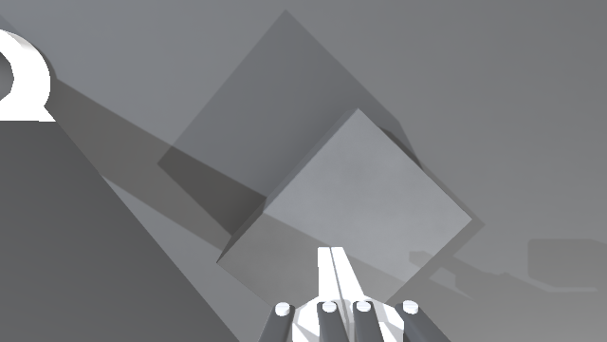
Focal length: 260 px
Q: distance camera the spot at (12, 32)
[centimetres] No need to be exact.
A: Its depth is about 27 cm.
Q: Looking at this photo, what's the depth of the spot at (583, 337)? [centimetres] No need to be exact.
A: About 35 cm.
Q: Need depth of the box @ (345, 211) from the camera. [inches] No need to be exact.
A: 10 in, roughly.
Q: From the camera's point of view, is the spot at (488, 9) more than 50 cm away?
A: nope
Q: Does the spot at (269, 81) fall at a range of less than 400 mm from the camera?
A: yep
